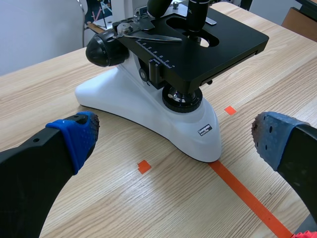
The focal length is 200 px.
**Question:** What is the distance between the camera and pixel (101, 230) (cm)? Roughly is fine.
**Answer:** approx. 27 centimetres

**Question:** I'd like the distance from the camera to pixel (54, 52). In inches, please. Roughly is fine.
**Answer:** approx. 51 inches

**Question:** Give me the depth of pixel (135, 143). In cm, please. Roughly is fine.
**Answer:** approx. 35 centimetres

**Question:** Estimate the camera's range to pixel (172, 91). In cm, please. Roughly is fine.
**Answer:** approx. 31 centimetres

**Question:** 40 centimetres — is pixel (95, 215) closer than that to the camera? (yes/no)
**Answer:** yes

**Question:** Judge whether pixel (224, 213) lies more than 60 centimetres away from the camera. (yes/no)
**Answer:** no

